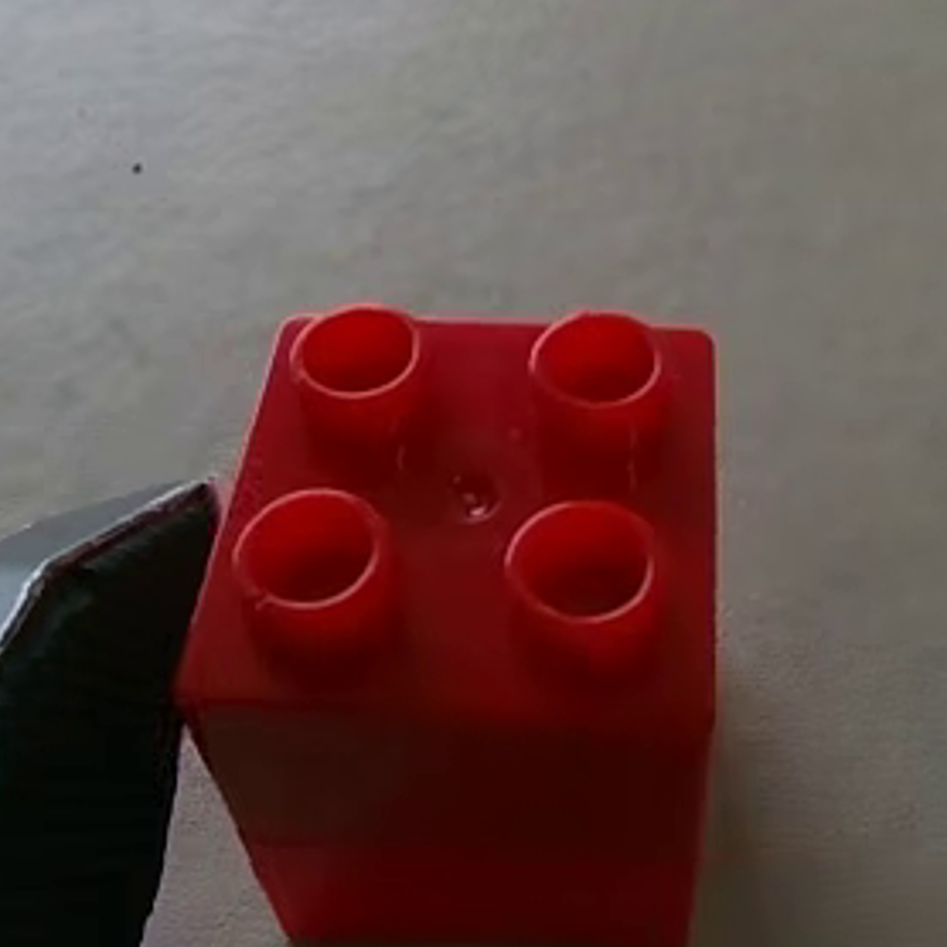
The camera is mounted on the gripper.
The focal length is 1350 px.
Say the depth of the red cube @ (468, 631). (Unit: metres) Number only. 0.084
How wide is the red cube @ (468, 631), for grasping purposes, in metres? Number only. 0.032
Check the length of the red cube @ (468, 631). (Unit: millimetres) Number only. 47
